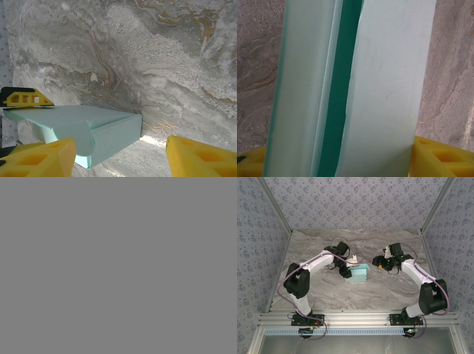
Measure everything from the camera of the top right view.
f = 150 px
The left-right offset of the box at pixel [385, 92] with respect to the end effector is 0.5 inches right.
